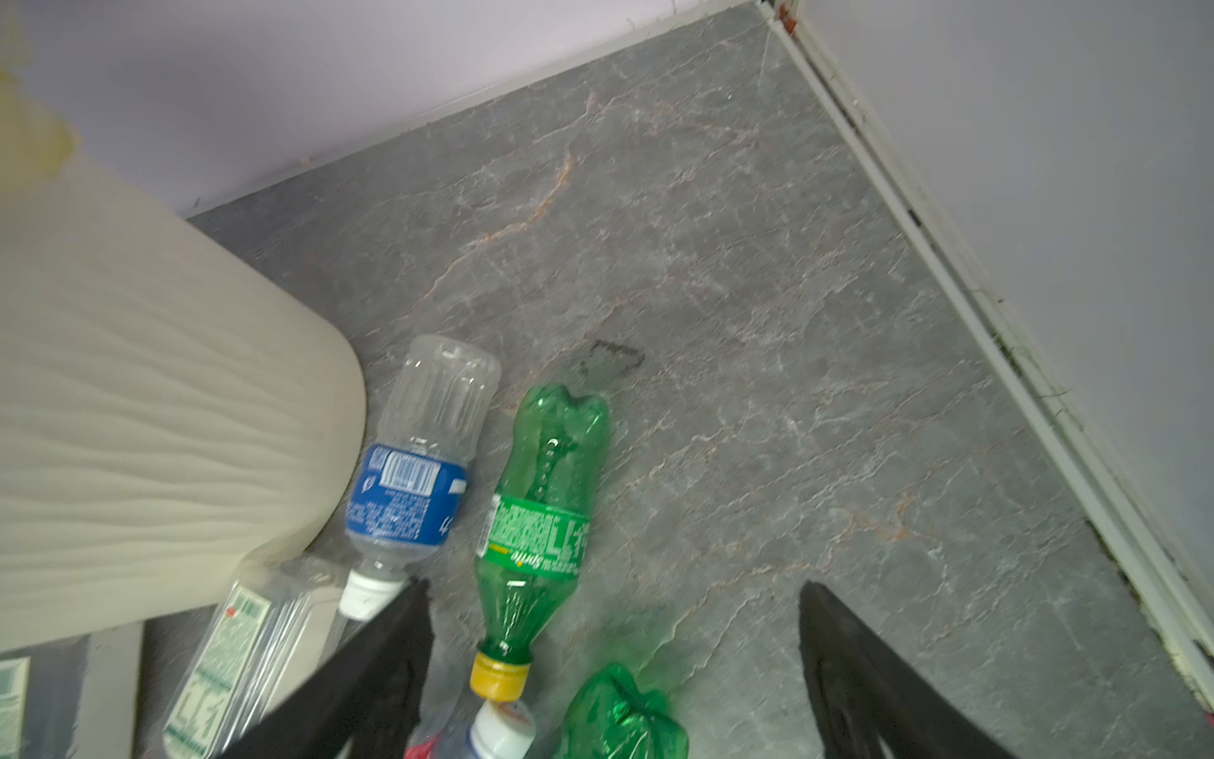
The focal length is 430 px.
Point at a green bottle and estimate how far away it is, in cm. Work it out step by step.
Position in the image: (533, 541)
Endpoints: (483, 532), (582, 555)
Span in the image = √((582 − 483)² + (555 − 532)²) = 102 px
True span ≈ 5.6 cm
Depth = focal length × true span / span in the image = 430 × 5.6 / 102 = 23.6 cm
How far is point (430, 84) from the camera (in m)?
0.440
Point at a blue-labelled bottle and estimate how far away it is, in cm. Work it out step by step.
Position in the image: (411, 483)
Endpoints: (361, 463), (459, 501)
Span in the image = √((459 − 361)² + (501 − 463)²) = 105 px
True span ≈ 6.1 cm
Depth = focal length × true span / span in the image = 430 × 6.1 / 105 = 25.0 cm
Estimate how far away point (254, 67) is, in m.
0.386
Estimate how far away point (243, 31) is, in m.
0.363
